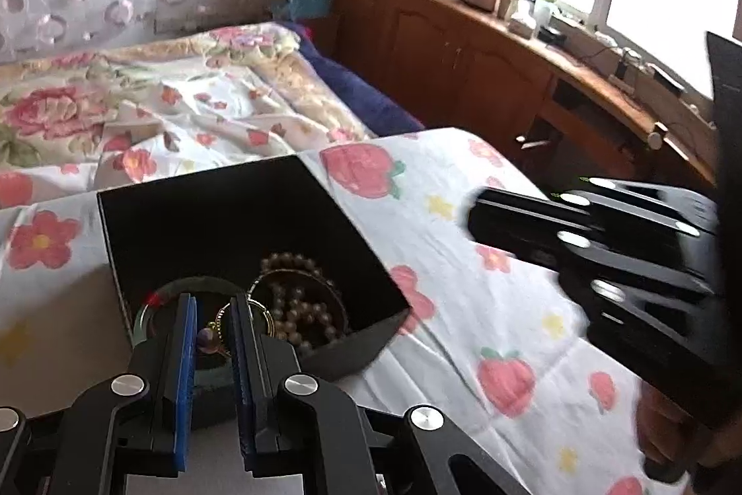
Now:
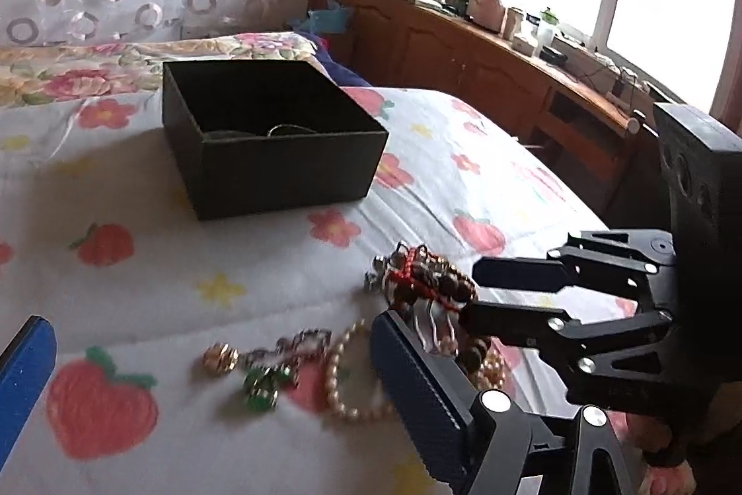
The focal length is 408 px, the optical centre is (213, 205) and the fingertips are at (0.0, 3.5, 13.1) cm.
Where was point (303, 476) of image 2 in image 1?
out of view
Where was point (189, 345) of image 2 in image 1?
out of view
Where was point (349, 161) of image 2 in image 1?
[357, 349]
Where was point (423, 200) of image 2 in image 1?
[444, 343]
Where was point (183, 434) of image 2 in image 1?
out of view
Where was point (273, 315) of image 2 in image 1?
out of view
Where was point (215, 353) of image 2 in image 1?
out of view
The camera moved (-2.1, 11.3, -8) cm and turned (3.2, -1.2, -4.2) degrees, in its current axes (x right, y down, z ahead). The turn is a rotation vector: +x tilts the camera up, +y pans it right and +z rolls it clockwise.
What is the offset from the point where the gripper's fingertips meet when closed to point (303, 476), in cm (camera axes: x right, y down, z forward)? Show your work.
In image 1: out of view, so can't triangulate
Depth by eye ≈ 13.5 cm
Right of the camera ≈ 3.6 cm
Down from the camera ≈ 11.0 cm
Offset = (right, down, depth) - fingertips = (3.6, 11.0, 13.5) - (0.0, 3.5, 13.1) = (3.6, 7.5, 0.4) cm
Between the fingers? no
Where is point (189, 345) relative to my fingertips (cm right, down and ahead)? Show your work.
In image 1: out of view, so can't triangulate
Depth by eye ≈ 18.4 cm
Right of the camera ≈ -1.1 cm
Down from the camera ≈ 6.6 cm
Offset = (right, down, depth) - fingertips = (-1.1, 6.6, 18.4) - (0.0, 3.5, 13.1) = (-1.1, 3.1, 5.3) cm
Between the fingers? no
